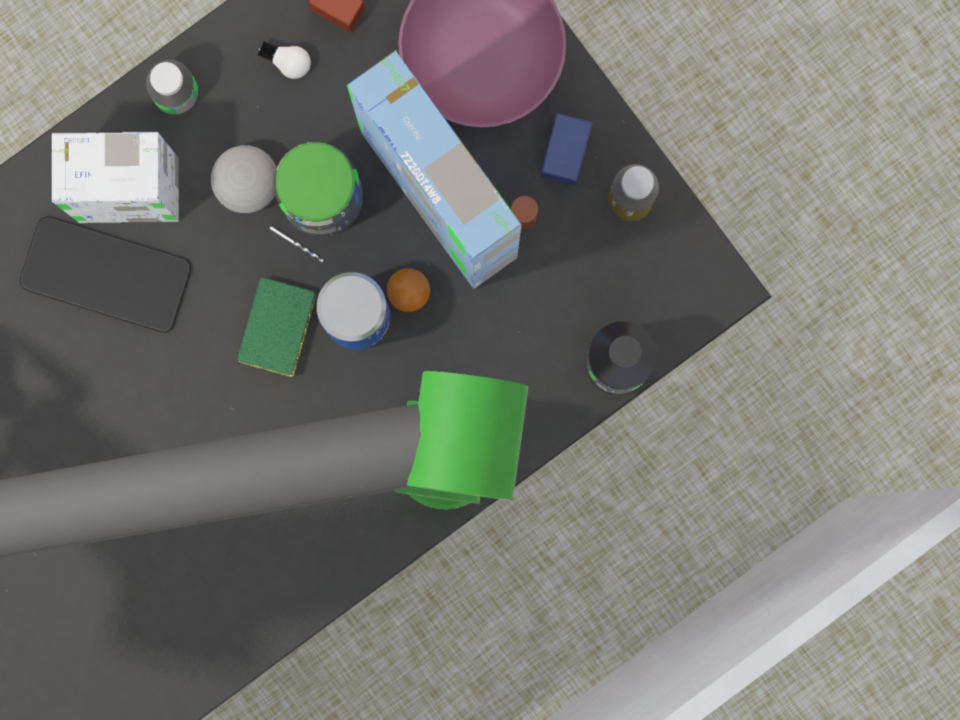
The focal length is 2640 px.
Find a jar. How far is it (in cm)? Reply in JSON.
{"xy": [318, 189], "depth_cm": 252.4}
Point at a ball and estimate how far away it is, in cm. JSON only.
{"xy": [244, 179], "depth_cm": 257.5}
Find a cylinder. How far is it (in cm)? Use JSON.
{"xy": [525, 211], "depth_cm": 258.4}
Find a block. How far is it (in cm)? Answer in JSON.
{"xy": [339, 11], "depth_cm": 261.2}
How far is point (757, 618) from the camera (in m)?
2.606
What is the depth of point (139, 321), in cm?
262.4
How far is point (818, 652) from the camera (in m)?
3.210
